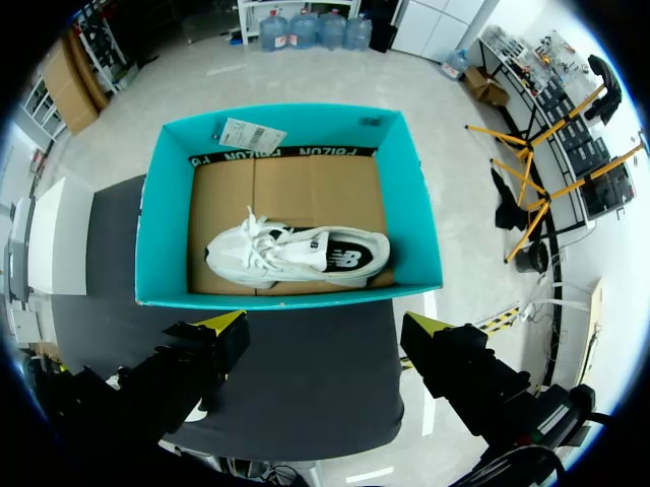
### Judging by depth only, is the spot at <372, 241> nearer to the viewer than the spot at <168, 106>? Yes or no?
yes

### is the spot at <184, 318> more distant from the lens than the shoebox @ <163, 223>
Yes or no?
yes

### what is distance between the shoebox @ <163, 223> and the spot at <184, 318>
19.0cm

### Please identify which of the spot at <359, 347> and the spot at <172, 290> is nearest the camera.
the spot at <172, 290>

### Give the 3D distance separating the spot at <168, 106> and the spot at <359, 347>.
232.5cm

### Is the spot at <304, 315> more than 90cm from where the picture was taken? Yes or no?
no

